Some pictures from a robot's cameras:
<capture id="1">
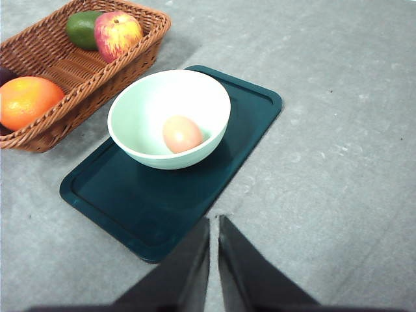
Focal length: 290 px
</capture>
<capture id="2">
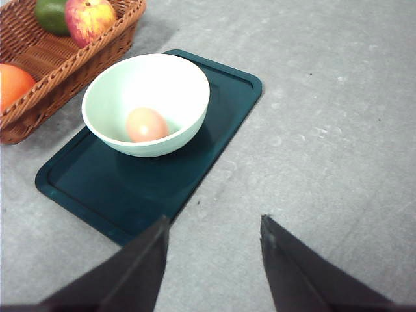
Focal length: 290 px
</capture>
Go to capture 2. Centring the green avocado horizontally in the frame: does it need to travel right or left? right
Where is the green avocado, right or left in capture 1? left
